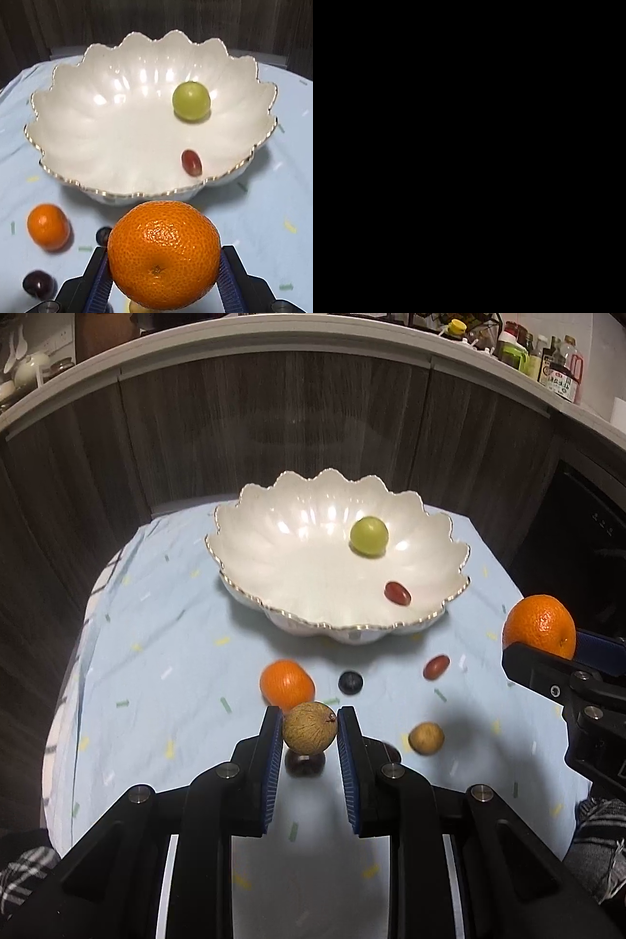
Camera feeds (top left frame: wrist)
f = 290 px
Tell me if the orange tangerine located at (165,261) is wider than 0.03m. yes
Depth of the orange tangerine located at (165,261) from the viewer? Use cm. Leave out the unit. 10.1
